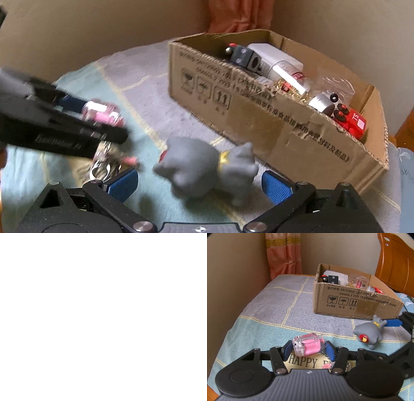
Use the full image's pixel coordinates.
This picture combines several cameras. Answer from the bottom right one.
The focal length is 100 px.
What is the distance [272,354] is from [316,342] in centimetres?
6.9

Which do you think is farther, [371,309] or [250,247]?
[250,247]

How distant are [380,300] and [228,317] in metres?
0.574

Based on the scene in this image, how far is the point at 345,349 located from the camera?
9.6cm

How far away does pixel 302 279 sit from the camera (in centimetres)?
37.2

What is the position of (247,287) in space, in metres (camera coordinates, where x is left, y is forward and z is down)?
(0.352, 0.441, -0.185)

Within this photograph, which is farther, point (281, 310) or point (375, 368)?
point (281, 310)

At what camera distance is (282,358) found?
102mm

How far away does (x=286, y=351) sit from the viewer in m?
0.109

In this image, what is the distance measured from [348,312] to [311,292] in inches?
5.60

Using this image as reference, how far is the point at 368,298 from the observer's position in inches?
7.03

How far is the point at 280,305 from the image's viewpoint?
24.3 centimetres

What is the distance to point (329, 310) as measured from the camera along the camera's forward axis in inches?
8.44

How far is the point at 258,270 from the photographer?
0.495 meters

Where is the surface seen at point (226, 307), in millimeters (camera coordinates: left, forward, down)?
(381, 321, -60)

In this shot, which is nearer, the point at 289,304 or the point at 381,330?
the point at 381,330

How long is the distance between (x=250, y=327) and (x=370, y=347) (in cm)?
25.3
